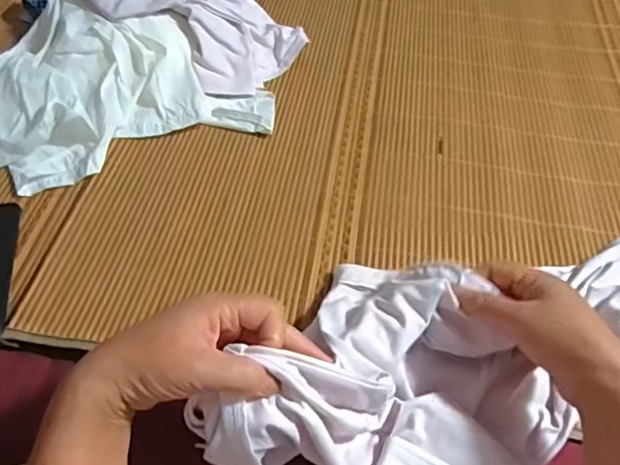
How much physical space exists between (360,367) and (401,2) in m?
0.644

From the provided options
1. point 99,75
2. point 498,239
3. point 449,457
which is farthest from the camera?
point 99,75

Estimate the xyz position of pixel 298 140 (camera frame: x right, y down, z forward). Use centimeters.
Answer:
(-1.5, -11.0, 65.9)

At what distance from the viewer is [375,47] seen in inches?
30.77

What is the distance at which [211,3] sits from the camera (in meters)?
0.698

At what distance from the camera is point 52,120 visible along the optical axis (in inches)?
23.80

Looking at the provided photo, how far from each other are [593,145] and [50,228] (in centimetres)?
62.2

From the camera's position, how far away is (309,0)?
85.0 cm

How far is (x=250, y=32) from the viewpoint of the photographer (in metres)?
0.735

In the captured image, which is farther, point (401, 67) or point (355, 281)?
point (401, 67)

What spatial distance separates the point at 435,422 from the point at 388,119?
1.241ft

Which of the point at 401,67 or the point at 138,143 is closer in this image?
the point at 138,143

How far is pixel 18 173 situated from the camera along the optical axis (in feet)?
1.907

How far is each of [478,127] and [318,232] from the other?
0.846 ft

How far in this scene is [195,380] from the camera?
0.341 meters

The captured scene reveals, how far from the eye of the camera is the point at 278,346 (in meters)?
0.378

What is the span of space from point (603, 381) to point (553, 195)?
295 mm

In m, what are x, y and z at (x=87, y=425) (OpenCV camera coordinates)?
(-0.133, 0.114, 0.337)

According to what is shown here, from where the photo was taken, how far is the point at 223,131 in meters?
0.657

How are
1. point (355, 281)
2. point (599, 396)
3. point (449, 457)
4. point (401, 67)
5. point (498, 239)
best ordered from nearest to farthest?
point (599, 396) < point (449, 457) < point (355, 281) < point (498, 239) < point (401, 67)

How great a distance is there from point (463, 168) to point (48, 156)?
18.49 inches

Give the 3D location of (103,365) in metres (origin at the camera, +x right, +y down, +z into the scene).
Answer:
(-0.125, 0.079, 0.339)
